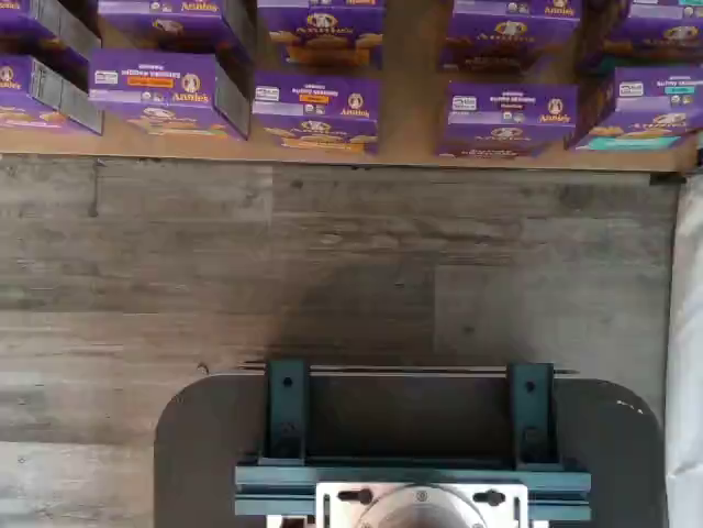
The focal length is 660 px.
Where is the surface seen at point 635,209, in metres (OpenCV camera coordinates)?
(0.409, -0.099, 0.992)

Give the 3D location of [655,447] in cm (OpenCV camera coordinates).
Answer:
(29.1, 16.9, 66.0)

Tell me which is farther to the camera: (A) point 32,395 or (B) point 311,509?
(A) point 32,395

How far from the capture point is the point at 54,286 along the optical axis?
1025mm

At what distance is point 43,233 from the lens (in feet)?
3.362

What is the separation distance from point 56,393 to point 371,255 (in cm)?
52.8

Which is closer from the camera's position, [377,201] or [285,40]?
[285,40]

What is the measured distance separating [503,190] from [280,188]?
0.338m

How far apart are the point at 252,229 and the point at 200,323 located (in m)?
0.165

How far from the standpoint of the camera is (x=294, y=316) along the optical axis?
101.1cm

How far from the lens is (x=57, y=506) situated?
102.4 centimetres

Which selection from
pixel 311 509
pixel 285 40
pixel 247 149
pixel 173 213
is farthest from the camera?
pixel 173 213

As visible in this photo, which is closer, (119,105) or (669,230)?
(119,105)

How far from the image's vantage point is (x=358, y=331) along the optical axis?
3.305 ft

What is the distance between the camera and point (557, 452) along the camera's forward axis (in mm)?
617

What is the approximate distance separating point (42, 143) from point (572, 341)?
828mm

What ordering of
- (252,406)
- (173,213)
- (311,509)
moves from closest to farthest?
(311,509) < (252,406) < (173,213)

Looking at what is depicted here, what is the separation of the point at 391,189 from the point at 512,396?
450 mm

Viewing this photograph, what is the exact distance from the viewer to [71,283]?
1023mm

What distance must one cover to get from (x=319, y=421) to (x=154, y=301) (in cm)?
45.5

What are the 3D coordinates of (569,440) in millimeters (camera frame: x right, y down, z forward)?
(208, 164, 664)

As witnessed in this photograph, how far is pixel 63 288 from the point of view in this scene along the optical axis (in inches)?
40.32

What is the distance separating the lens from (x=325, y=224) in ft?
3.310
